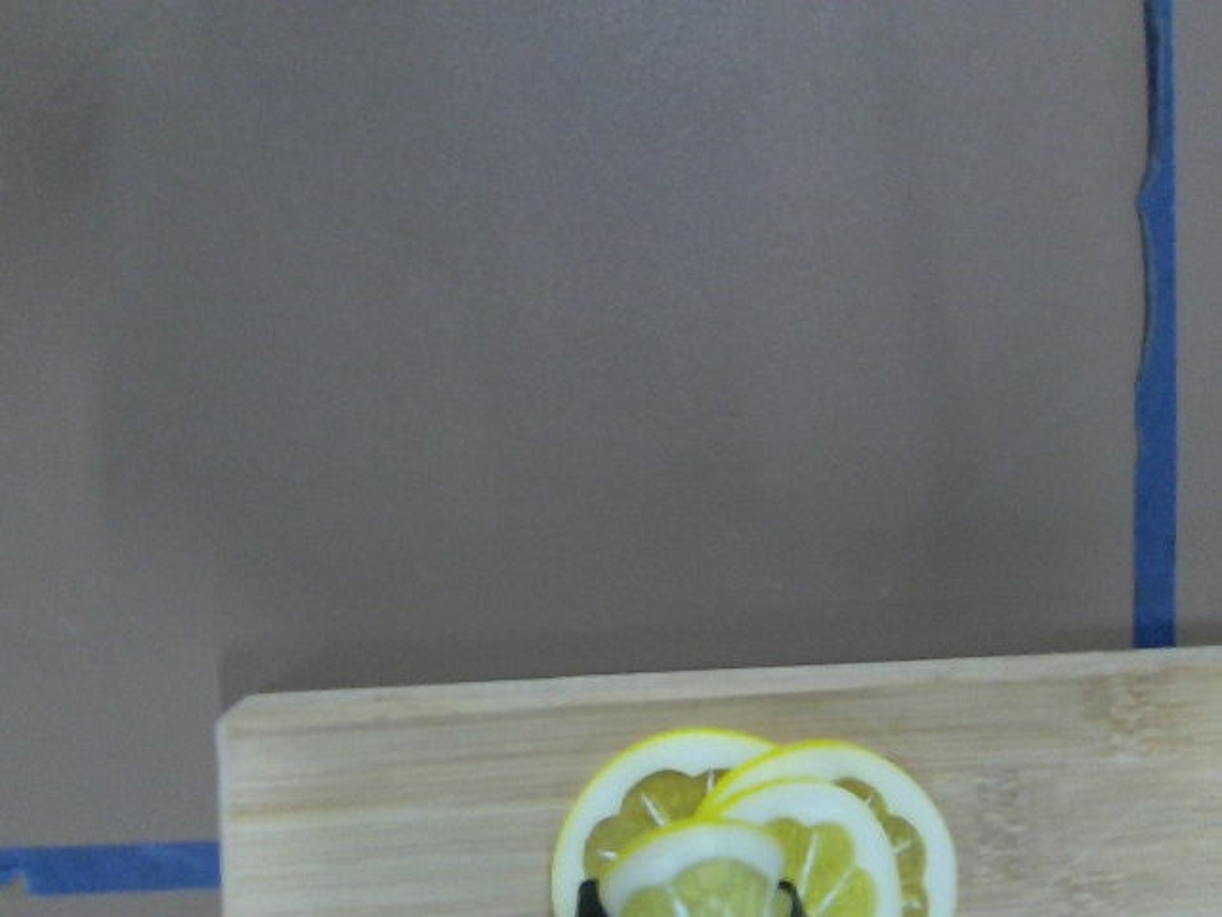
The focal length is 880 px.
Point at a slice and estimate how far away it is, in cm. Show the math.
Location: (842, 870)
Edge pixels: (785, 877), (858, 799)
Size in pixels = sqrt((858 - 785)^2 + (877 - 799)^2) = 107 px
Real size ≈ 1.9 cm
Depth = focal length * real size / size in pixels = 880 * 1.9 / 107 = 15.6 cm
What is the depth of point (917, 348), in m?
0.200
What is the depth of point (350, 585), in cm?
19.1
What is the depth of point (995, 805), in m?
0.182
